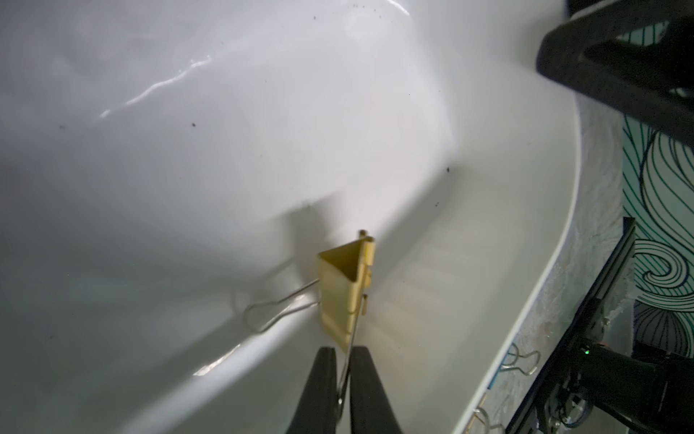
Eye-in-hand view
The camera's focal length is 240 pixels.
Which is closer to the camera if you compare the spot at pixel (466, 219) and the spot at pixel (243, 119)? Weighing the spot at pixel (466, 219) against the spot at pixel (243, 119) for camera distance, the nearer is the spot at pixel (243, 119).
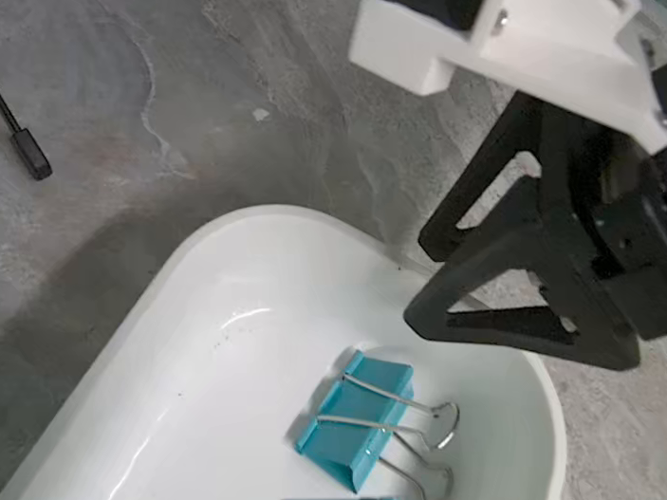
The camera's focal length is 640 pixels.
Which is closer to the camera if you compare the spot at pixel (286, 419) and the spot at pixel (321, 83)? Weighing the spot at pixel (286, 419) against the spot at pixel (321, 83) for camera distance, the nearer is the spot at pixel (286, 419).
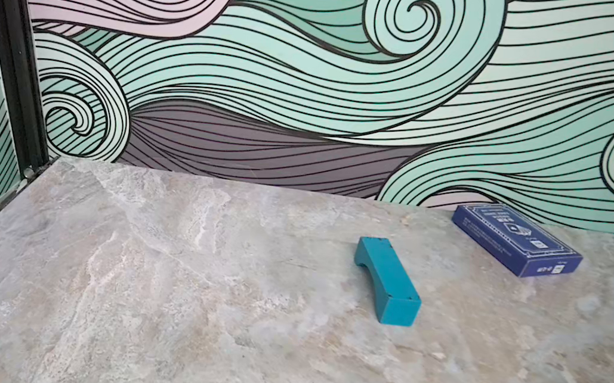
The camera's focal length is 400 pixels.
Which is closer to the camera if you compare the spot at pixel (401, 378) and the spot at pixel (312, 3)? Weighing the spot at pixel (401, 378) against the spot at pixel (312, 3) for camera distance, the nearer is the spot at pixel (401, 378).
